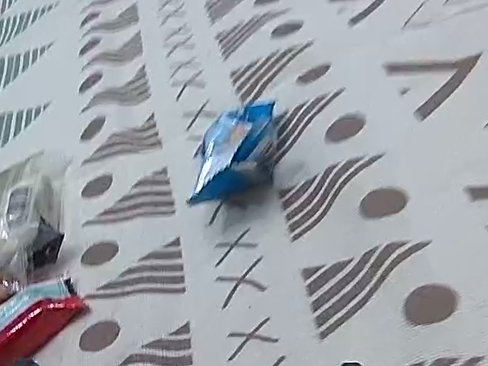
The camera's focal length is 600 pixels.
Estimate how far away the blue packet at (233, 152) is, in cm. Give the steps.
Real span ≈ 3.2 cm
Opposite edges: (198, 148), (274, 158)
Span in the image = √((274 − 198)² + (158 − 148)²) = 77 px
Distance from the camera = focal length × real span ÷ span in the image = 600 × 3.2 ÷ 77 = 24.9 cm
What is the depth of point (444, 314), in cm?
17.6
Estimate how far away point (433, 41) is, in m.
0.26
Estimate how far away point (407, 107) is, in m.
0.24
